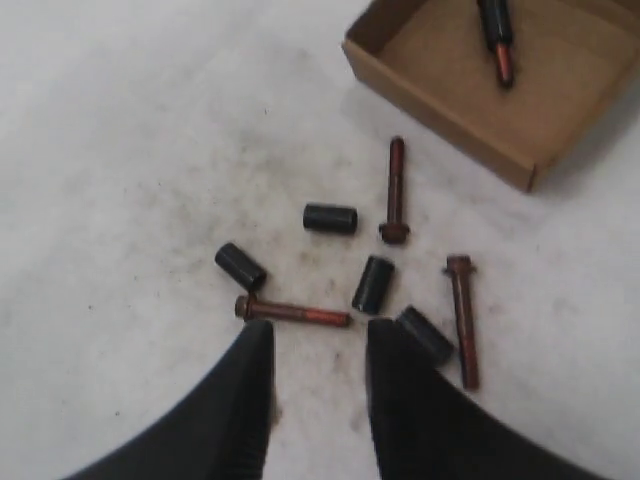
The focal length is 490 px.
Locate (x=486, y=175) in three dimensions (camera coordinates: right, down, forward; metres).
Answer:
(0.107, -0.027, 0.317)

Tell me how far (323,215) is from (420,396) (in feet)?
0.785

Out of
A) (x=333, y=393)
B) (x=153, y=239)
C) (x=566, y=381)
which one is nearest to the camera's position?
(x=566, y=381)

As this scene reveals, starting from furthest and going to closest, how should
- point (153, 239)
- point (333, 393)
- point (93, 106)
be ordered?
1. point (93, 106)
2. point (153, 239)
3. point (333, 393)

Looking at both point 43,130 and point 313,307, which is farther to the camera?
point 43,130

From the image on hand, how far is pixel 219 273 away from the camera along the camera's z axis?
1.119 ft

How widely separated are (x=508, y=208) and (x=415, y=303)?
83 mm

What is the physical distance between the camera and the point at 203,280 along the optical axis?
342mm

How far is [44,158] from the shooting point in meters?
0.416

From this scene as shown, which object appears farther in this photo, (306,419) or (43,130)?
(43,130)

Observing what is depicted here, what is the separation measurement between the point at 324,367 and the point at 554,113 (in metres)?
0.218

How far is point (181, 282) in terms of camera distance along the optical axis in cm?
34.6

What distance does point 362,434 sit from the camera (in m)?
0.286

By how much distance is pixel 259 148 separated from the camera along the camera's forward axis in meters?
0.365

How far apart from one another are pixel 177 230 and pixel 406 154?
0.174 meters

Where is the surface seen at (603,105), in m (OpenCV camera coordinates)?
(0.178, -0.070, 0.310)

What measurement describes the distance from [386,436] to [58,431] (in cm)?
31.9

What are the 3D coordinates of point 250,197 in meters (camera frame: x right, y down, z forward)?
(-0.051, -0.014, 0.354)

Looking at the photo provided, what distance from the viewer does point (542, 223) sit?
299 mm

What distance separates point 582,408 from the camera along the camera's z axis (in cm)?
26.3

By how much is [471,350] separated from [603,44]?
8.57 inches

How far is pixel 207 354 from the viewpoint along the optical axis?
12.76 inches

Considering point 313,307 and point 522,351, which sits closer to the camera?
point 522,351
